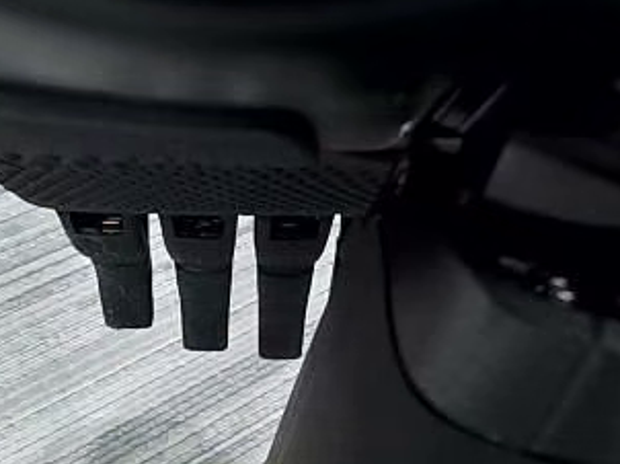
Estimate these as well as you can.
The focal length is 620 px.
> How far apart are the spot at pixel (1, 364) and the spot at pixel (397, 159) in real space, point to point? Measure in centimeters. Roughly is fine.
53 centimeters
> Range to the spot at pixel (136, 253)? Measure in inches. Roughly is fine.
5 inches
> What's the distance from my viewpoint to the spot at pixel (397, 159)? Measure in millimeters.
64 millimeters
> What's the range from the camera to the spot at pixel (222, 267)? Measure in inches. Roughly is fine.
6 inches
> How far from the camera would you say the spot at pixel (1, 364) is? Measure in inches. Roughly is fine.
20 inches
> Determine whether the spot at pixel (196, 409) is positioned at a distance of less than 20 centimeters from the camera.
nope
